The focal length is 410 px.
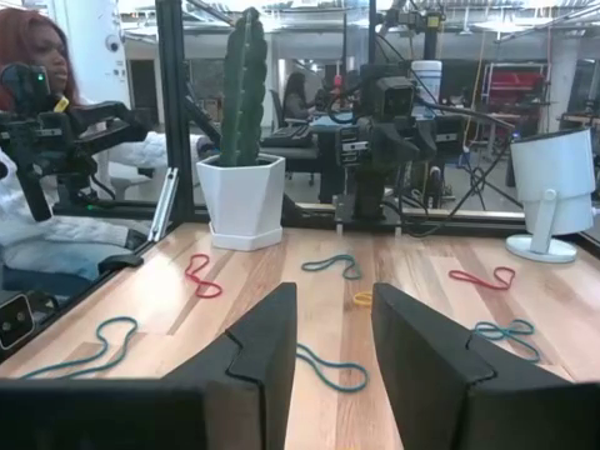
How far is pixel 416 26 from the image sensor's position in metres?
1.507

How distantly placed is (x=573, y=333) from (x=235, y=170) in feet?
1.558

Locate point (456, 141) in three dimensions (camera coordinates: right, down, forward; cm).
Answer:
(22.6, -12.0, 58.8)

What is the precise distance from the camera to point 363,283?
0.559 metres

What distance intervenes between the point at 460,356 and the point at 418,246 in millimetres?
651

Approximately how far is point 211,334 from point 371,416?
189mm

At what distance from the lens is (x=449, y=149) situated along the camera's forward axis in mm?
591

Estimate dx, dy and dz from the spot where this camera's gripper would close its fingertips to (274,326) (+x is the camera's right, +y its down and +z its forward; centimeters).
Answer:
(-1.4, 0.0, -3.1)

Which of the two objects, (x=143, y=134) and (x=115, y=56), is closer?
(x=143, y=134)

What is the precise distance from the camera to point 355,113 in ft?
2.177

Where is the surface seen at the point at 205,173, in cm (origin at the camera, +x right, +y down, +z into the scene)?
(-14.9, -8.2, 64.0)

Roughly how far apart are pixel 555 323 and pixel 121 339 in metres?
0.480

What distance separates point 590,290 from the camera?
1.782ft

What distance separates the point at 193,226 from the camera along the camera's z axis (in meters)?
0.776

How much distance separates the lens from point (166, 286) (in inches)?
21.09

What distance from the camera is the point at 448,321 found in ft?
0.268

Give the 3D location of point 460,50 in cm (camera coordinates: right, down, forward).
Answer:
(168.4, -182.9, 426.1)

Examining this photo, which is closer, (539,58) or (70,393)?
(70,393)

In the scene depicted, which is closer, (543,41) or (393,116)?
(393,116)

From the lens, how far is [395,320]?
8.7 centimetres

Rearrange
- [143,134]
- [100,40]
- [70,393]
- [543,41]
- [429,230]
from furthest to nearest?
[543,41], [100,40], [143,134], [429,230], [70,393]

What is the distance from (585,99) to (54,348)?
509.8 cm

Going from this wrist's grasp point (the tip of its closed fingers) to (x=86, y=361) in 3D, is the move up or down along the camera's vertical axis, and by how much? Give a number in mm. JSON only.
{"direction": "down", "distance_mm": 112}

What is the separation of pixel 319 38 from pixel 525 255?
4.289 m

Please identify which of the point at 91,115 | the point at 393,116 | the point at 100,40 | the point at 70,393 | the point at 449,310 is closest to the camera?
the point at 70,393

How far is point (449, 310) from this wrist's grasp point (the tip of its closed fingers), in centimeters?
42.7

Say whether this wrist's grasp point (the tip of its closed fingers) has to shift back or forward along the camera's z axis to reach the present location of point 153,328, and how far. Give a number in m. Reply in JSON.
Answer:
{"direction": "forward", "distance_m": 0.332}
